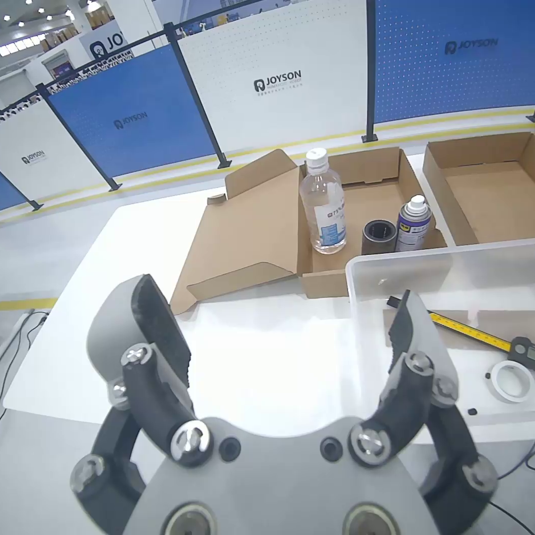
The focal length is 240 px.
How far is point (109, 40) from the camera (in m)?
2.03
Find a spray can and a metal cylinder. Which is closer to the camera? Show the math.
Spray can: pixel (414, 216), depth ≈ 34.1 cm
Metal cylinder: pixel (378, 234), depth ≈ 39.9 cm
Compare the depths: 34.1 < 39.9
Answer: spray can
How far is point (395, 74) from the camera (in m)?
1.87
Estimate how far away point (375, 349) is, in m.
0.34
